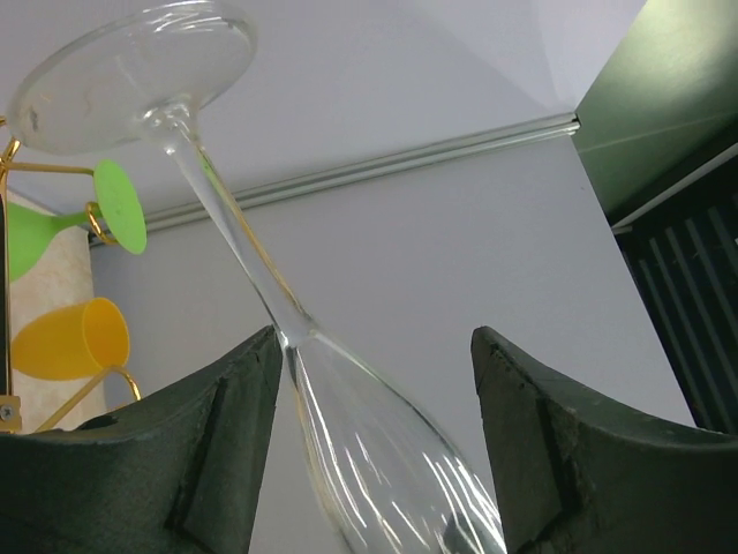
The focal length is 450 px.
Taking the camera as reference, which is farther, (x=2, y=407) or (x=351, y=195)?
(x=351, y=195)

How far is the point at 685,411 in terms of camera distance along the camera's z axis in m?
0.782

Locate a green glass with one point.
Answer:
(46, 225)

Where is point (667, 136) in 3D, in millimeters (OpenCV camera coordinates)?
(972, -468, 1484)

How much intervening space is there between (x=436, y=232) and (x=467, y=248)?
0.218 ft

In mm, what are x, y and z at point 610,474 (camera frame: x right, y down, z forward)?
(31, 26, 60)

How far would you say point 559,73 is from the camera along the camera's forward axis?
29.88 inches

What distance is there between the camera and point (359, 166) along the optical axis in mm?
873

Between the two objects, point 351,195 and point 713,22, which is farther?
point 713,22

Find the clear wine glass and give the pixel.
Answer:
(381, 450)

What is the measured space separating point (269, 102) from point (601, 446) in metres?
0.665

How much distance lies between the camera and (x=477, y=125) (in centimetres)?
86.0

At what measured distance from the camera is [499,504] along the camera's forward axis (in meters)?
0.114

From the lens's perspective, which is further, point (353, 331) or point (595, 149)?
point (595, 149)

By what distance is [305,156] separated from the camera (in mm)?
805

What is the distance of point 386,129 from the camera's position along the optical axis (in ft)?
2.594

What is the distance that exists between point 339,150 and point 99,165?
20.98 inches

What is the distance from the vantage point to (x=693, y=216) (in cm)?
196.6

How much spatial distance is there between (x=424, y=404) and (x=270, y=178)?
0.499 meters
